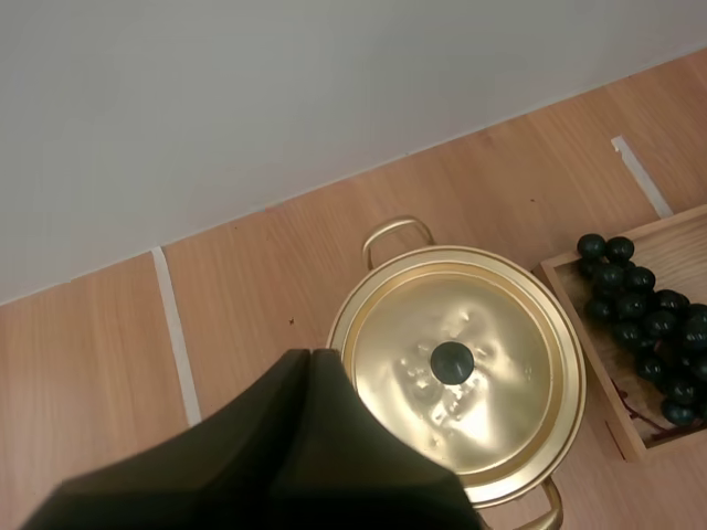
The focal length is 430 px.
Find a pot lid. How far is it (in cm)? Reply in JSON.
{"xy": [458, 361], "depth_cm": 26.5}
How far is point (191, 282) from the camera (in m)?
0.41
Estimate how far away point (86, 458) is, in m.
0.37
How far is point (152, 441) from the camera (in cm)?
36.8
